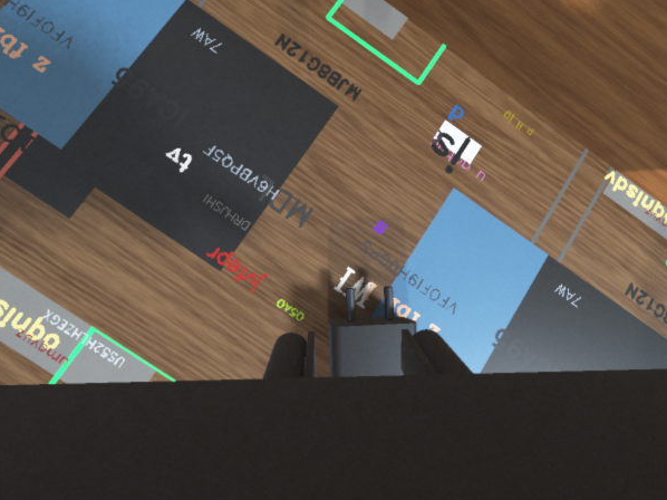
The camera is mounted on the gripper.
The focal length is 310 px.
nearest pick (point <489, 152>, the plug at pixel <367, 340>) - The plug at pixel <367, 340>
point <365, 338> depth (from camera) - 13.8 cm
point <481, 60> or point <251, 16> in front - Point <251, 16>
depth reading for point <535, 357> - 17.1 cm
point <416, 121> distance from lens - 17.4 cm
